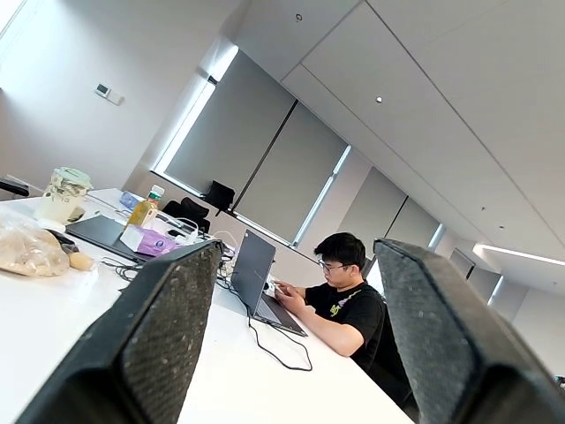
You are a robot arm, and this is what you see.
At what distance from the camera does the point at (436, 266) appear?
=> Its depth is about 2.8 inches.
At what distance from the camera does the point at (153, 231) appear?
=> Its depth is about 32.7 inches.
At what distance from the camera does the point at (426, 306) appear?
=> Its depth is about 2.6 inches.
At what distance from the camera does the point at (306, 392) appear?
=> Its depth is about 23.2 inches.
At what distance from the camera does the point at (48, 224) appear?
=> Its depth is about 26.1 inches.
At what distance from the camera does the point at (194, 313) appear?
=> Its depth is about 3.1 inches.
